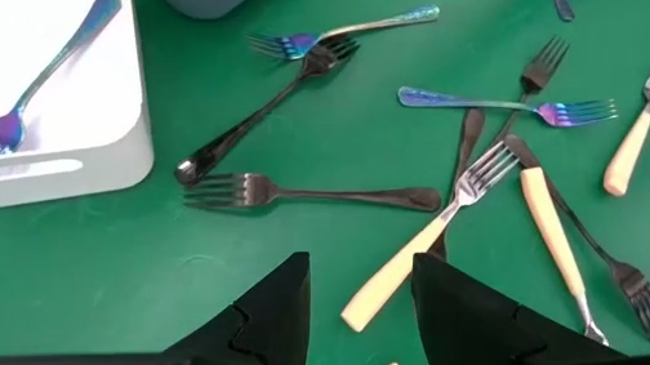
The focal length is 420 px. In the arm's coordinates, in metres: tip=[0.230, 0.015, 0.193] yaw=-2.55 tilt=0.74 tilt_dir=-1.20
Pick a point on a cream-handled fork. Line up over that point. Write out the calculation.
Cream-handled fork: at (493, 164)
Going straight down, the gripper lands at: (284, 329)
Gap right in the picture ≈ 0.179 m
Gap up in the picture ≈ 0.140 m
Picture right, in the arm's axes = (cos(yaw), sin(yaw)) = (cos(-2.55), sin(-2.55)) = (-0.830, -0.558)
Picture up, in the arm's axes = (-sin(yaw), cos(yaw)) = (0.558, -0.830)
Move = gap right × picture right + gap up × picture up = 0.179 × (-0.830, -0.558) + 0.140 × (0.558, -0.830) = (-0.070, -0.216) m
New position = tip + move = (0.230, 0.015) + (-0.070, -0.216) = (0.160, -0.201) m
Distance to move = √((-0.070)² + (-0.216)²) = 0.227 m
Lined up before moving (within 0.02 m)? 0.227 ≥ 0.02, so no
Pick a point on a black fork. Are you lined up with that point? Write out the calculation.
Black fork: at (335, 48)
Going straight down, the gripper lands at: (284, 329)
Gap right in the picture ≈ 0.038 m
Gap up in the picture ≈ 0.245 m
Picture right, in the arm's axes = (cos(yaw), sin(yaw)) = (cos(-2.55), sin(-2.55)) = (-0.830, -0.558)
Picture up, in the arm's axes = (-sin(yaw), cos(yaw)) = (0.558, -0.830)
Move = gap right × picture right + gap up × picture up = 0.038 × (-0.830, -0.558) + 0.245 × (0.558, -0.830) = (0.105, -0.225) m
New position = tip + move = (0.230, 0.015) + (0.105, -0.225) = (0.335, -0.210) m
Distance to move = √(0.105² + (-0.225)²) = 0.248 m
Lined up (within 0.02 m)? 0.248 ≥ 0.02, so no
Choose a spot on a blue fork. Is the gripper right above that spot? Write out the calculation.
Blue fork: at (561, 115)
Going straight down, the gripper lands at: (284, 329)
Gap right in the picture ≈ 0.263 m
Gap up in the picture ≈ 0.200 m
Picture right, in the arm's axes = (cos(yaw), sin(yaw)) = (cos(-2.55), sin(-2.55)) = (-0.830, -0.558)
Picture up, in the arm's axes = (-sin(yaw), cos(yaw)) = (0.558, -0.830)
Move = gap right × picture right + gap up × picture up = 0.263 × (-0.830, -0.558) + 0.200 × (0.558, -0.830) = (-0.107, -0.313) m
New position = tip + move = (0.230, 0.015) + (-0.107, -0.313) = (0.123, -0.298) m
Distance to move = √((-0.107)² + (-0.313)²) = 0.331 m
Lined up (within 0.02 m)? 0.331 ≥ 0.02, so no
